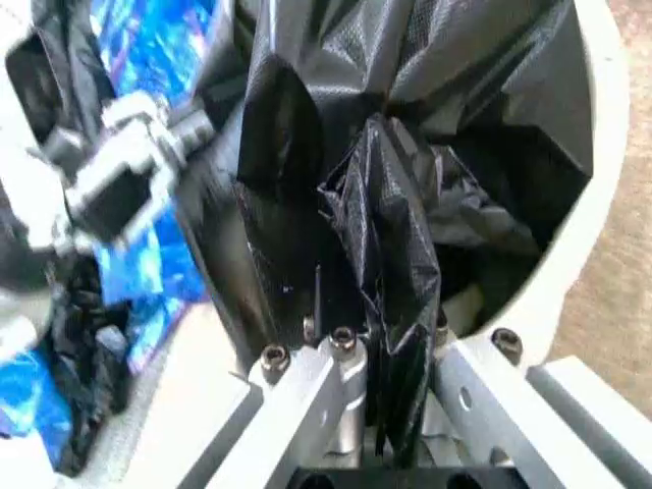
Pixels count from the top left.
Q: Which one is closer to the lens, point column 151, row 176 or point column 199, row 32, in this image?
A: point column 151, row 176
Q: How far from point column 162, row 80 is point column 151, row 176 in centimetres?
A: around 48.7 cm
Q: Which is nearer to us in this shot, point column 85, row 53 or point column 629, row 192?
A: point column 629, row 192
